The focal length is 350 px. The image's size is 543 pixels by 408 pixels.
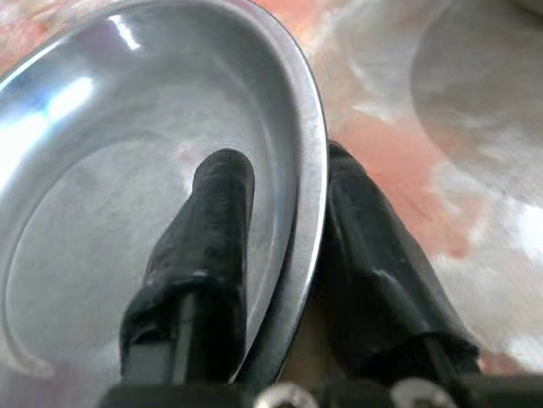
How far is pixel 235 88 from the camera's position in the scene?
4.99 inches

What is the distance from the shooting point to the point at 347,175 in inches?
2.86

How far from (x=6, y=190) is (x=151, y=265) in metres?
0.145

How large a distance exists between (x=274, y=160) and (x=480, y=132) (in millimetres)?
58

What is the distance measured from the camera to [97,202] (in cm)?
14.2

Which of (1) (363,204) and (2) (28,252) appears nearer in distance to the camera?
(1) (363,204)

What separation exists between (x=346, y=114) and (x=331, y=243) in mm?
66

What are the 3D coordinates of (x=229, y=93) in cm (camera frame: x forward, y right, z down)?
(13.0, -1.6, -4.1)

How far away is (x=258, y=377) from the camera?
0.061 metres

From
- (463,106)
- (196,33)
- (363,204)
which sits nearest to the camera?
(363,204)

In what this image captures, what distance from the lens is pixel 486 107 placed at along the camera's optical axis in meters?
0.098

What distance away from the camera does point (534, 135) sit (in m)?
0.090

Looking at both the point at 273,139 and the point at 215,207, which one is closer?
the point at 215,207

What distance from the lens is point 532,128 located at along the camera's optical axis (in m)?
0.091

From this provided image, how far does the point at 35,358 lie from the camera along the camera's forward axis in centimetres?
11.6

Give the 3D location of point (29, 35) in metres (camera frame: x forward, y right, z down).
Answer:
(0.262, -0.185, -0.128)

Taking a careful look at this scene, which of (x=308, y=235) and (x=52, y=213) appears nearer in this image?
(x=308, y=235)

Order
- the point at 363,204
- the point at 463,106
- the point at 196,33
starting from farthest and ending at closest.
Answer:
1. the point at 196,33
2. the point at 463,106
3. the point at 363,204

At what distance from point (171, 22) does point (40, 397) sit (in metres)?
0.141

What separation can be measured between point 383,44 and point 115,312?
0.130 meters

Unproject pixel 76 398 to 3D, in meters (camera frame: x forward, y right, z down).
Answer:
(0.104, -0.058, 0.058)

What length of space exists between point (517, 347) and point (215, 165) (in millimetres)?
75

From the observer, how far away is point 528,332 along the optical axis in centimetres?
7.2
